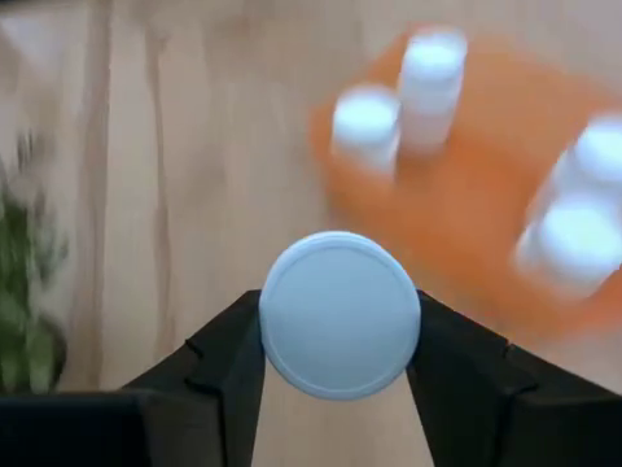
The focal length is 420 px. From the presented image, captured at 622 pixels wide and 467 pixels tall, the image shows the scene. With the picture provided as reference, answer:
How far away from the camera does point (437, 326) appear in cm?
8.4

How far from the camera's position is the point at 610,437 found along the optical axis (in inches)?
1.71

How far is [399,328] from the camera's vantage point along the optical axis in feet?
0.306

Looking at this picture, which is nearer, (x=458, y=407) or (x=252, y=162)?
(x=458, y=407)

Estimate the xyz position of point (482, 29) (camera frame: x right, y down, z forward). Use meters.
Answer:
(0.150, -0.179, 0.373)

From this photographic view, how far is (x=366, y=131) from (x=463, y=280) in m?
0.108

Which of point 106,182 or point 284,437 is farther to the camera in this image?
point 106,182

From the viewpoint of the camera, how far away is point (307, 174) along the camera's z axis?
309 mm

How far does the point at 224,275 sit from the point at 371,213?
10.7 centimetres

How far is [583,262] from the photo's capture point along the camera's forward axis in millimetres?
203

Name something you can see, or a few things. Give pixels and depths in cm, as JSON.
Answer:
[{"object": "round white cap", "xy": [340, 311], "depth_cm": 9.4}]

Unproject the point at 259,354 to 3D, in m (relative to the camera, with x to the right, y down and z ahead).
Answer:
(-0.011, 0.025, 0.087)

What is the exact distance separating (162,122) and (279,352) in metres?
0.307

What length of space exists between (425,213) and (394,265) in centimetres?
19.9

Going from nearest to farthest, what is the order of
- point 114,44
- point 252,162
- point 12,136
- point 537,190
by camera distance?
point 537,190 → point 252,162 → point 12,136 → point 114,44

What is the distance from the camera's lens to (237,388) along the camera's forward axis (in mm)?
70

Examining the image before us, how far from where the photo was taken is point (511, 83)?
33.7 centimetres

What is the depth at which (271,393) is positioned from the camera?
0.235 meters
